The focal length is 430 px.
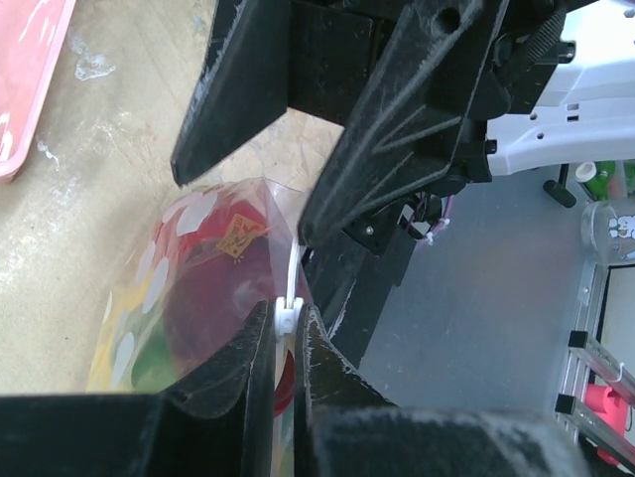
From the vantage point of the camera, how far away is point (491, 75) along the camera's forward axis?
255 mm

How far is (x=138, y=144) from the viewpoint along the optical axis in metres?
0.366

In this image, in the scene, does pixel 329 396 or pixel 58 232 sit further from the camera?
pixel 58 232

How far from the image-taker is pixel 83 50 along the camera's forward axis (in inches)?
13.73

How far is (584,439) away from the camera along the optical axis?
2.528 ft

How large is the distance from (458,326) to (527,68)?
382 millimetres

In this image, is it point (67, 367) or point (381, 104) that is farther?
point (67, 367)

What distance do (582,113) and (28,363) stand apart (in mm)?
463

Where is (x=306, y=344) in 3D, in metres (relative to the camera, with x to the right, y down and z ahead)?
(-0.003, 0.025, 0.103)

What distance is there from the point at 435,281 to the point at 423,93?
42.9 cm

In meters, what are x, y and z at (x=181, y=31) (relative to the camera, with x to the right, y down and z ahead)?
(-0.128, -0.195, 0.399)

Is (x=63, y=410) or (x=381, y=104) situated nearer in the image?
(x=63, y=410)

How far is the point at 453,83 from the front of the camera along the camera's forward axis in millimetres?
157

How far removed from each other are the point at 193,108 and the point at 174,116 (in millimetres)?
259

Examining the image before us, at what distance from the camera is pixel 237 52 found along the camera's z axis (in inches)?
6.10

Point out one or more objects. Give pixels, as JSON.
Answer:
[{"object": "zipper", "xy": [293, 272]}]

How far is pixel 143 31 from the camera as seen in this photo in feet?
1.242

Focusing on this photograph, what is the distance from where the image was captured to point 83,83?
0.346 meters
